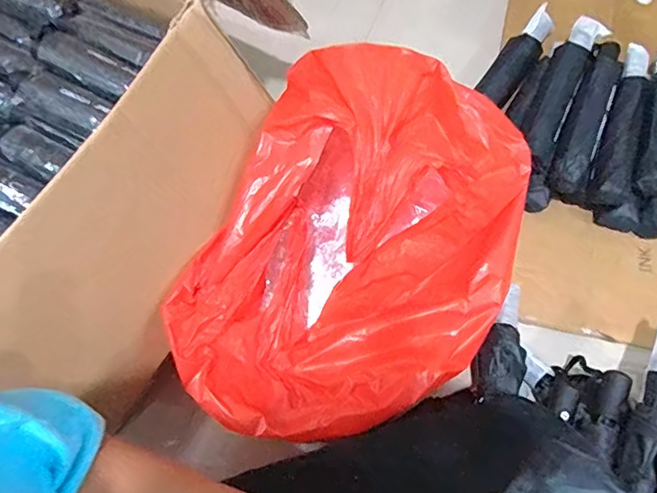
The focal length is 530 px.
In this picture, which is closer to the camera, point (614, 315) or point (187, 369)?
point (187, 369)

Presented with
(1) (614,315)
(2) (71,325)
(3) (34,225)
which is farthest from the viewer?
(1) (614,315)

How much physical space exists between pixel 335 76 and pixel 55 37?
396 millimetres

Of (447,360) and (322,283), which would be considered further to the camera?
(322,283)

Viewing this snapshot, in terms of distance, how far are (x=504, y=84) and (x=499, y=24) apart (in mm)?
157

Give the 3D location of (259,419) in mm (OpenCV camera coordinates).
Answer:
(-75, 191, 583)

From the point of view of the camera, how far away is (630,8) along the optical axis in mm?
923

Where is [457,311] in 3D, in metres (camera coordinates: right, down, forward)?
(0.160, 0.080, 0.641)

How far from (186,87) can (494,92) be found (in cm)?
53.8

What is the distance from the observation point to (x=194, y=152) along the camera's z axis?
1.890 ft

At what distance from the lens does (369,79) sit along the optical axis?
61.1 cm

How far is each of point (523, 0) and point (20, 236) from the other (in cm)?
90.7

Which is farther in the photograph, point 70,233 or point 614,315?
point 614,315

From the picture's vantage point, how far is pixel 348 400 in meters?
0.613

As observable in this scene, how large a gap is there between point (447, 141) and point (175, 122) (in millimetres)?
326

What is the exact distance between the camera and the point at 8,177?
0.633m

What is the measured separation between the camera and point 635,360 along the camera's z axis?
0.729 m

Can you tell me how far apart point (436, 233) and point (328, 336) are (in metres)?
0.209

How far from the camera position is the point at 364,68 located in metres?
0.615

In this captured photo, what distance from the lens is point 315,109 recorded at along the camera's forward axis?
0.619 m

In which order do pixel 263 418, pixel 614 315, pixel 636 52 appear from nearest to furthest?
pixel 263 418, pixel 614 315, pixel 636 52

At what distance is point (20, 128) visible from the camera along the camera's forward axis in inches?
25.53

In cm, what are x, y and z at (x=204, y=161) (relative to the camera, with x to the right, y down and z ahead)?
(-13.7, -9.4, 58.9)
